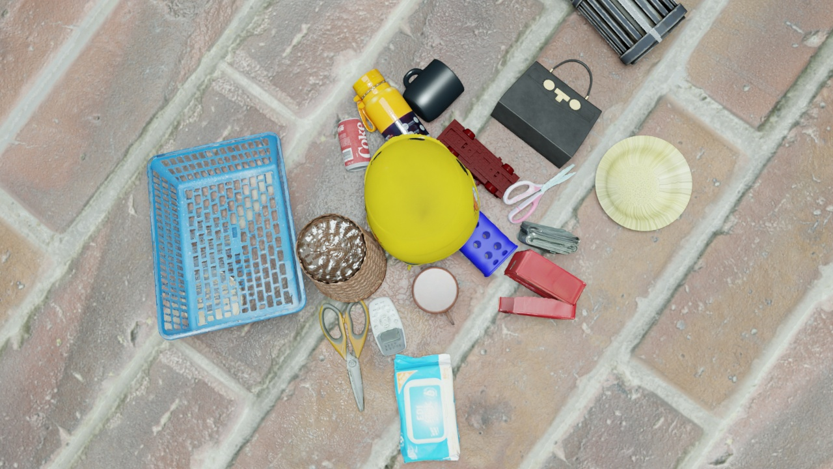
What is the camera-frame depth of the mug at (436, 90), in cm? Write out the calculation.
Opposite edges: (449, 68), (410, 107)
Physical span parallel to the image plane ≈ 10.9 cm
Span in pixels = √((449 - 410)² + (107 - 68)²) = 55 px
Focal length ≈ 600 px
Distance = focal length × physical span / span in pixels = 600 × 10.9 / 55 = 118.9 cm
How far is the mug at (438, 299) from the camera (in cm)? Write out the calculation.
Opposite edges: (423, 269), (454, 325)
Physical span parallel to the image plane ≈ 12.1 cm
Span in pixels = √((454 - 423)² + (325 - 269)²) = 64 px
Distance = focal length × physical span / span in pixels = 600 × 12.1 / 64 = 113.4 cm
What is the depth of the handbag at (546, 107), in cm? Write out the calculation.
Opposite edges: (585, 64), (524, 142)
Physical span parallel to the image plane ≈ 19.6 cm
Span in pixels = √((585 - 524)² + (142 - 64)²) = 99 px
Distance = focal length × physical span / span in pixels = 600 × 19.6 / 99 = 118.8 cm
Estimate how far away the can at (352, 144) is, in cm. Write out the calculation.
Opposite edges: (349, 118), (359, 170)
Physical span parallel to the image plane ≈ 10.4 cm
Span in pixels = √((359 - 349)² + (170 - 118)²) = 53 px
Distance = focal length × physical span / span in pixels = 600 × 10.4 / 53 = 117.7 cm
